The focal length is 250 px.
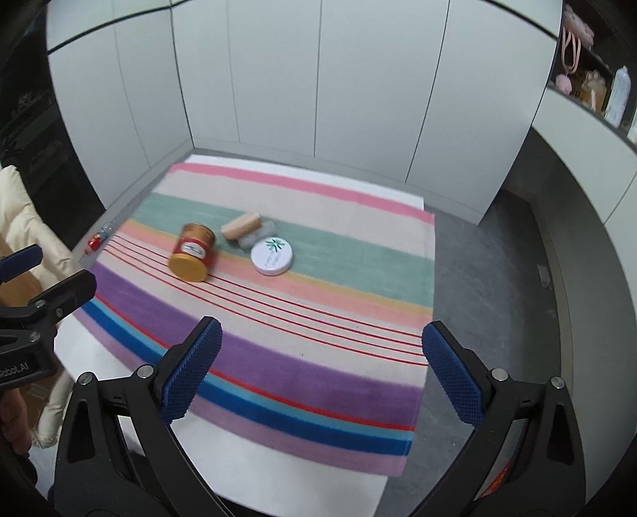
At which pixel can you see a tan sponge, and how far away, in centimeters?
(241, 224), 33.2 centimeters

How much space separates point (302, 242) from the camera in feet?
1.194

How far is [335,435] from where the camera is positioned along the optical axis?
0.205 m

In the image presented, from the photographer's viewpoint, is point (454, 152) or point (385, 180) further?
point (385, 180)

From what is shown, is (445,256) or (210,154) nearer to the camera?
(445,256)

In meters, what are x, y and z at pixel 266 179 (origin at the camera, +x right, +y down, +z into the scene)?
(-0.103, -0.138, 0.455)

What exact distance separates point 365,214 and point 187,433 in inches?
16.17

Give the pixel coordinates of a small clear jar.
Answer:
(259,235)

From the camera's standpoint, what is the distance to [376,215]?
0.406 metres

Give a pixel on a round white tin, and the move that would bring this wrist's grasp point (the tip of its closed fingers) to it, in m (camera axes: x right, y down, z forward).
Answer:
[273, 256], offset (-0.063, -0.029, 0.196)

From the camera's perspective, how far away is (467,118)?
733mm

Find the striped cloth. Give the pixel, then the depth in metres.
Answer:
(358, 254), 0.354 metres

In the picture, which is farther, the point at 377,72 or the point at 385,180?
the point at 385,180

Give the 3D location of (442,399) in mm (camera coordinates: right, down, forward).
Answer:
(391, 473, 605)

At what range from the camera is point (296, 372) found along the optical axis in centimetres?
24.9

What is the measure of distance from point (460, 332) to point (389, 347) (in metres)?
0.654

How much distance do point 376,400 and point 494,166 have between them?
1049 millimetres

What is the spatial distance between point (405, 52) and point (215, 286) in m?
0.963

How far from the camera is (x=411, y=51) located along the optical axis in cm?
62.9

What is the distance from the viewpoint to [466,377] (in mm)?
65

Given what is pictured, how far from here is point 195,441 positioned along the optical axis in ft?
0.606
